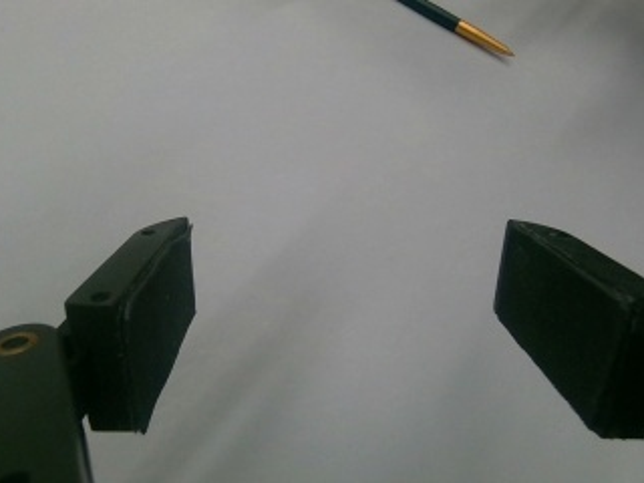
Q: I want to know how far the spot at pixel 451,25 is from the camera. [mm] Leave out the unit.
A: 284
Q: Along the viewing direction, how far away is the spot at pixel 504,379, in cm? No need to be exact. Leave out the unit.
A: 18
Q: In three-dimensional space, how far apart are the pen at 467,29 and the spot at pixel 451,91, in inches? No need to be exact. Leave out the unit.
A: 2
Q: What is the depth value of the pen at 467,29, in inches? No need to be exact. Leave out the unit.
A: 11
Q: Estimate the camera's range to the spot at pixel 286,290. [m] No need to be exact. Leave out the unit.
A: 0.17
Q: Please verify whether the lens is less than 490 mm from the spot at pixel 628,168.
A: Yes
